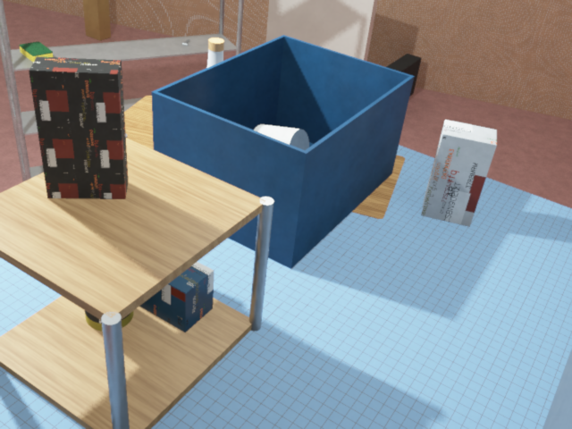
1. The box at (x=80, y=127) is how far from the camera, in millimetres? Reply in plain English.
The depth of the box at (x=80, y=127) is 703 millimeters.
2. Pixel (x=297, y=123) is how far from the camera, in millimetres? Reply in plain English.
The depth of pixel (x=297, y=123) is 1393 millimeters.
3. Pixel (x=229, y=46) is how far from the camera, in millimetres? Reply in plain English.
The depth of pixel (x=229, y=46) is 2368 millimeters.
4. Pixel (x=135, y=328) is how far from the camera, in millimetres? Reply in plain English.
The depth of pixel (x=135, y=328) is 880 millimeters.
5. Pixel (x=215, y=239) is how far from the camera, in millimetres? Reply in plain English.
The depth of pixel (x=215, y=239) is 719 millimeters.
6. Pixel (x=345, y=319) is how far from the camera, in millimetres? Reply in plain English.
The depth of pixel (x=345, y=319) is 952 millimeters.
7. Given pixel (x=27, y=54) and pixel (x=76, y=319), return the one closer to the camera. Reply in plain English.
Weighing pixel (x=27, y=54) against pixel (x=76, y=319) for camera distance, the nearer is pixel (x=76, y=319).
